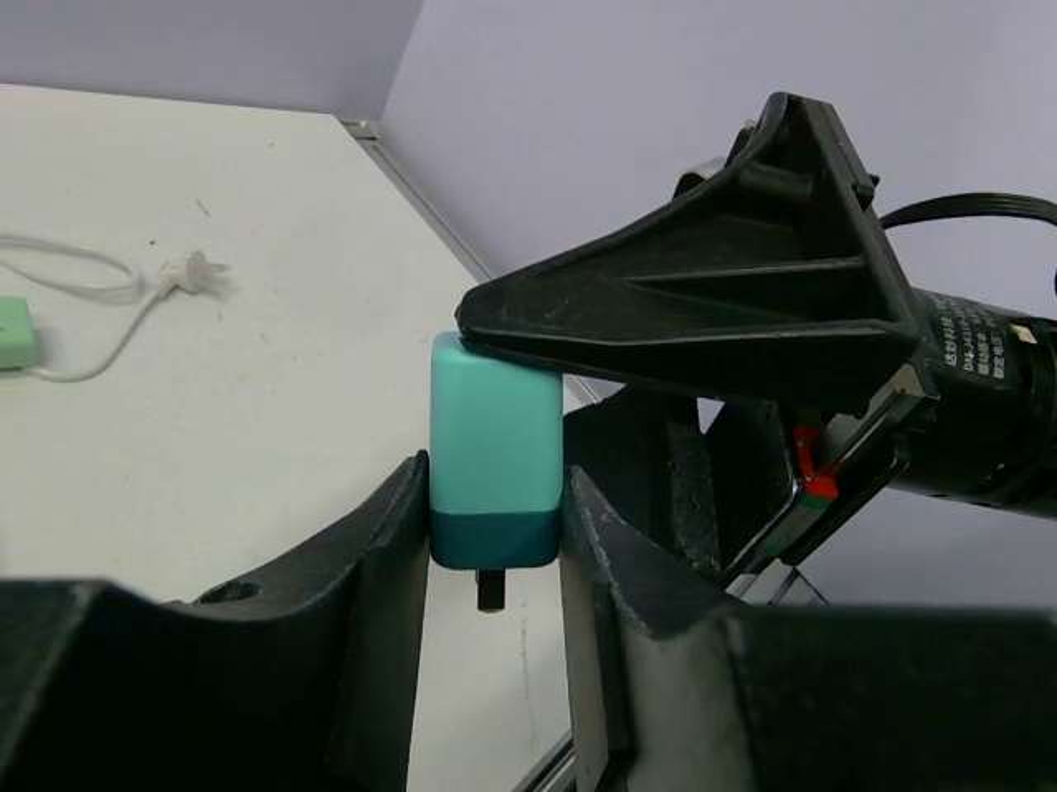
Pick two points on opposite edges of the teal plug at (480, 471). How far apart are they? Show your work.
Real span ~ 2.6 cm
Edge pixels: (430, 471), (562, 471)
Span in the image = 562 - 430 = 132 px
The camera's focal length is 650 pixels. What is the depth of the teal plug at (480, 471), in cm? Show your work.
Distance from the camera = focal length * real span / span in the image = 650 * 2.6 / 132 = 12.8 cm
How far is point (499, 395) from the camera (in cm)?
12.3
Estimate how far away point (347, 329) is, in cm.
57.2
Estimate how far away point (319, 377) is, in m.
0.521
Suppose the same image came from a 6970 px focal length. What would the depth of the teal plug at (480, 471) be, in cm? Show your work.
Distance from the camera = focal length * real span / span in the image = 6970 * 2.6 / 132 = 137.3 cm
